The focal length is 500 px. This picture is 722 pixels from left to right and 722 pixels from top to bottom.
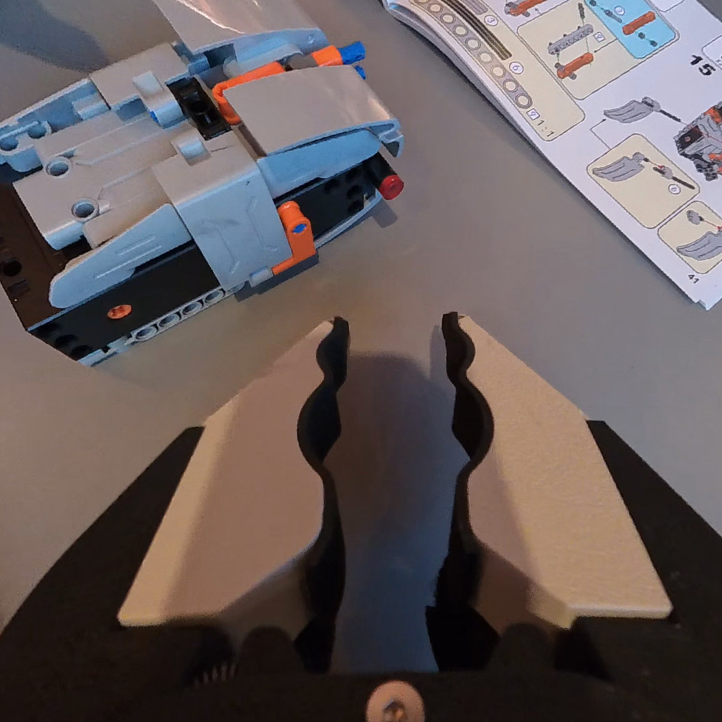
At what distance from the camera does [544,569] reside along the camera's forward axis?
0.217 ft

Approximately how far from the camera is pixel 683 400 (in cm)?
16.3

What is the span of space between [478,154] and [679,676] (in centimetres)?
18.7

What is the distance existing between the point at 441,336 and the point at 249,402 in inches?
3.44

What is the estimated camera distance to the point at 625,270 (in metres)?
0.18

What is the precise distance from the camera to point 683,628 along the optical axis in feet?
0.19

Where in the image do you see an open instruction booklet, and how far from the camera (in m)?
(583, 46), 0.211 m

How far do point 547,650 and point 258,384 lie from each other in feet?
0.24

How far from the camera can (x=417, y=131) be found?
202 mm

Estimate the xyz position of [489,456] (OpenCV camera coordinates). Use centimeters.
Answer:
(2.2, 1.7, 8.5)

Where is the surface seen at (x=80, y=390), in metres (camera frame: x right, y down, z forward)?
(-0.087, 0.010, 0.167)

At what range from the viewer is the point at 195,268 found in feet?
0.51

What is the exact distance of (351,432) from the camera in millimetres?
161

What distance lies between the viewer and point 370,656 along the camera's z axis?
139 mm
